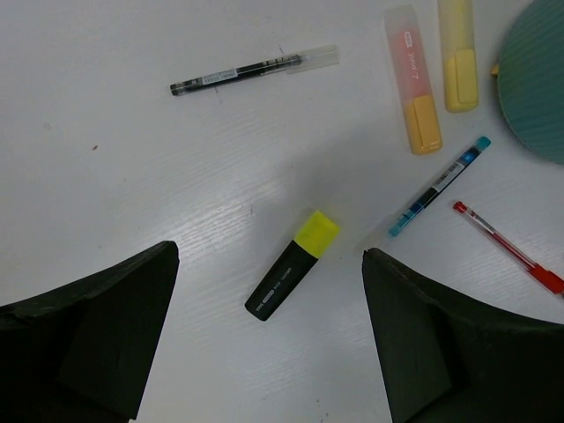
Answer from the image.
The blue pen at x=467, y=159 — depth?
0.282 meters
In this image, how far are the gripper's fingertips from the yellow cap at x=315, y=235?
0.141 meters
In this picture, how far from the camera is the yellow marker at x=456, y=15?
0.273 meters
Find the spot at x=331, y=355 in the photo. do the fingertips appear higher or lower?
higher
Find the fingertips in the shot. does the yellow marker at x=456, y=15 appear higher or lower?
higher
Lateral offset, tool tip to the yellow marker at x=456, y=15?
right by 0.144 meters
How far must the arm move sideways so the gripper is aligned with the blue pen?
right by 0.157 meters
